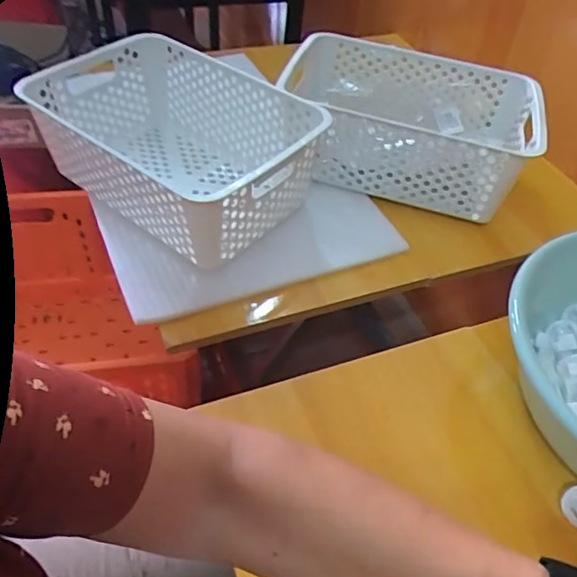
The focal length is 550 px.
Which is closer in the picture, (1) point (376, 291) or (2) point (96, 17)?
(1) point (376, 291)

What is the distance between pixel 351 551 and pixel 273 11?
4.731ft

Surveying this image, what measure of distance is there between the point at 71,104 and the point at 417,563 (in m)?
0.587

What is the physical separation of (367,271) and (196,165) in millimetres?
250

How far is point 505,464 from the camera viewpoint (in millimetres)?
490

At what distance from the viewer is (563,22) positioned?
0.896m

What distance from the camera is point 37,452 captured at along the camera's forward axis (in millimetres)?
229

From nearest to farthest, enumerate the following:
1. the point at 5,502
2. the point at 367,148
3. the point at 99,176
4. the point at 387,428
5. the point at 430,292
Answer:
the point at 5,502 → the point at 387,428 → the point at 99,176 → the point at 367,148 → the point at 430,292

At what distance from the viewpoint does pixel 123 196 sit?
1.882 feet

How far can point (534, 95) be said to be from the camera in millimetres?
711

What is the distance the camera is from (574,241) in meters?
0.538

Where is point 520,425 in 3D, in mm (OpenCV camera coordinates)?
(211, 124, 500)

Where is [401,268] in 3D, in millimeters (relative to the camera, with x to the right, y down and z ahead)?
(125, -23, 606)

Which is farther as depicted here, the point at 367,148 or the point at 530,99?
the point at 530,99

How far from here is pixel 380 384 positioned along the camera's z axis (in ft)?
1.737

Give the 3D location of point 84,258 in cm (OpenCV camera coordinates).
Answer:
(-38.6, -5.6, 104.0)

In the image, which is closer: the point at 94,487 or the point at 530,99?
the point at 94,487

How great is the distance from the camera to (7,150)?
984 mm

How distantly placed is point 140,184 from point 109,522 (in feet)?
1.143

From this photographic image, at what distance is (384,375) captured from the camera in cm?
53.2

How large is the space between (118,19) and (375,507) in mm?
1544

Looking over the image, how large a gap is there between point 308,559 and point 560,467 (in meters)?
0.302

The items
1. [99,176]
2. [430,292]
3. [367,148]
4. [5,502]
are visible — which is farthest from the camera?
[430,292]
